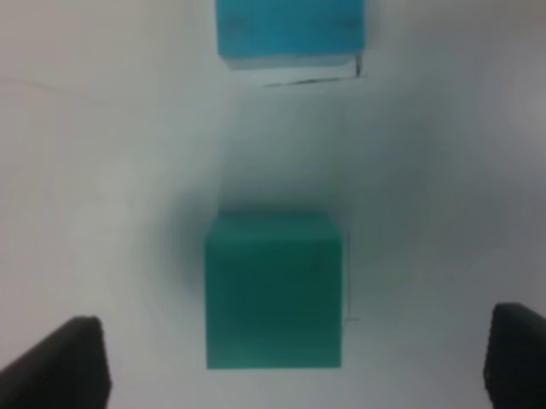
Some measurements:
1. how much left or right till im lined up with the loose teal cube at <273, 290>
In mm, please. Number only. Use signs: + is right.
-2
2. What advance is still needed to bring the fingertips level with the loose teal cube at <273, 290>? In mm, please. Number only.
27
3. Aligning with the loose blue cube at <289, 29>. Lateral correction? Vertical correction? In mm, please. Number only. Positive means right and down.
+3, -64
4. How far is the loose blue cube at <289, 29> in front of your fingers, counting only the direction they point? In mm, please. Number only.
46
